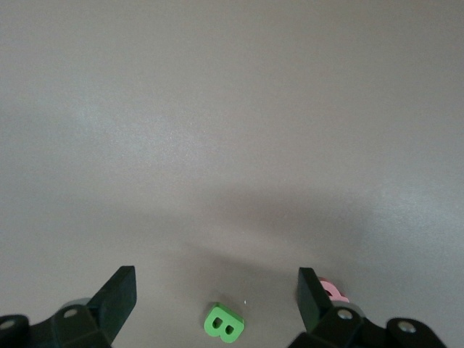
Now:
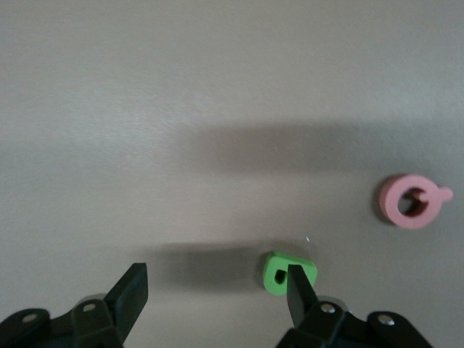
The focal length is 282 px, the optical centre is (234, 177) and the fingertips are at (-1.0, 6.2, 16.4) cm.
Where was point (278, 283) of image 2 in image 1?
[214, 327]
